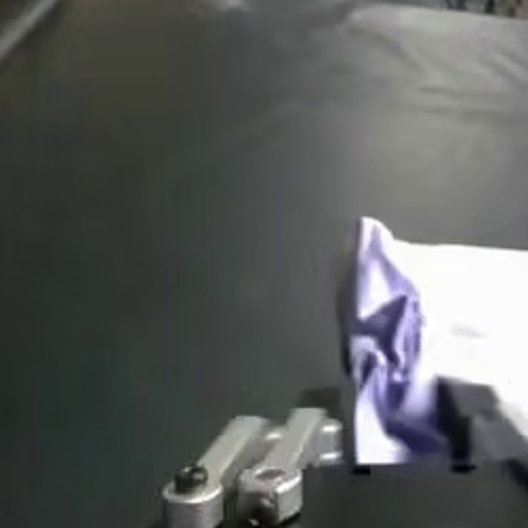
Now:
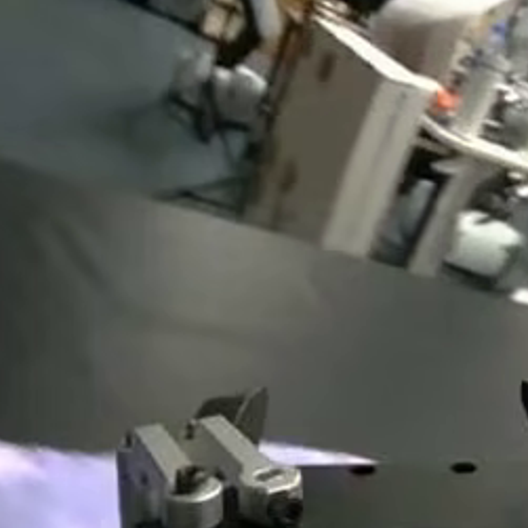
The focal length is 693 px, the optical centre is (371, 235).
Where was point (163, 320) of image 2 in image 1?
out of view
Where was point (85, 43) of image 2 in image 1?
out of view
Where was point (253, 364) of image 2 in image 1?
out of view
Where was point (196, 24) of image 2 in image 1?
out of view
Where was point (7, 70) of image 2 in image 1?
out of view
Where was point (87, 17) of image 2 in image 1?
out of view
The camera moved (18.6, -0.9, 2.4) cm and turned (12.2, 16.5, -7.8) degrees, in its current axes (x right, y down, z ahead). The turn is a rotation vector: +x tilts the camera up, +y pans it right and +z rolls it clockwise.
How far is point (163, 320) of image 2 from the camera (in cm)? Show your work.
Same point in image 1: out of view, so can't triangulate
Estimated depth ≈ 45.5 cm
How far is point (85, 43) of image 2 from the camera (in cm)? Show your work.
Same point in image 1: out of view, so can't triangulate
Estimated depth ≈ 411.6 cm
